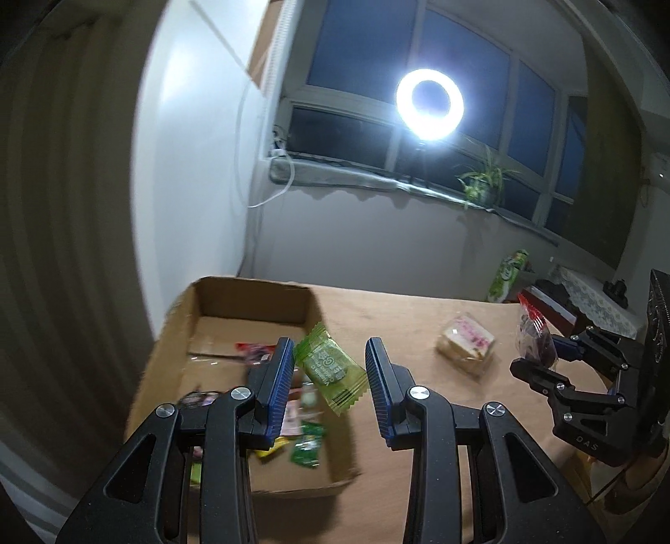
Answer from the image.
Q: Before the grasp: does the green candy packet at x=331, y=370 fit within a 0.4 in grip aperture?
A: No.
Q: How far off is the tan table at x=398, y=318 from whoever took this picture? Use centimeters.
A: 43.3 cm.
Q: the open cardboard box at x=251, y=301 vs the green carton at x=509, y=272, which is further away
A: The green carton.
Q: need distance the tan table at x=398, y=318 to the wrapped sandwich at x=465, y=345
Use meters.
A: 0.134 m.
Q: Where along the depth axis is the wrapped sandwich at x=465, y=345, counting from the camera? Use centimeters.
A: 32.8 cm.
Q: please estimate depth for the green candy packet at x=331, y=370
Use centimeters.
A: 11.1 cm.
